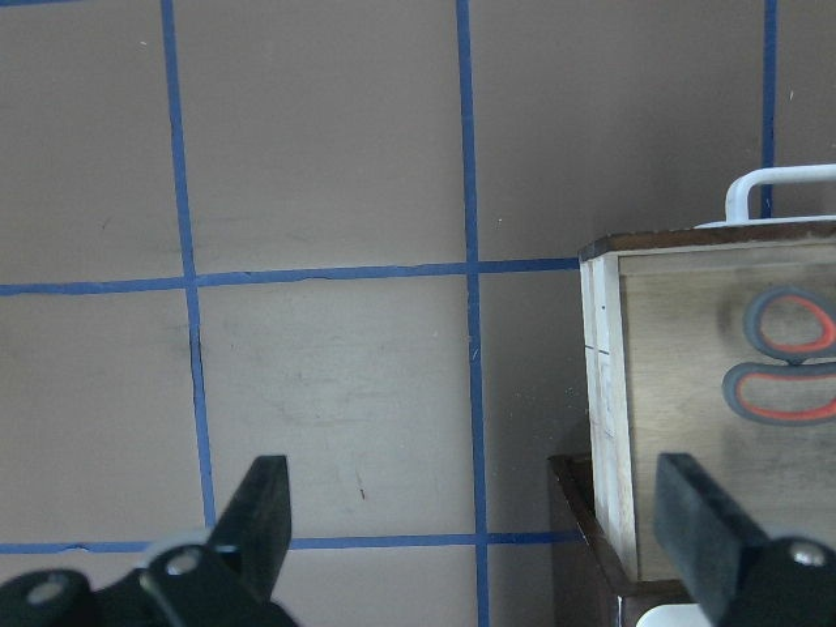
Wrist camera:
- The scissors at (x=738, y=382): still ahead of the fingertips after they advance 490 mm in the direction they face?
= no
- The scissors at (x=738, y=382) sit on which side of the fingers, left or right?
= right
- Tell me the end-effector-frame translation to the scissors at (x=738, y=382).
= right by 177 mm, then down by 51 mm, then forward by 220 mm
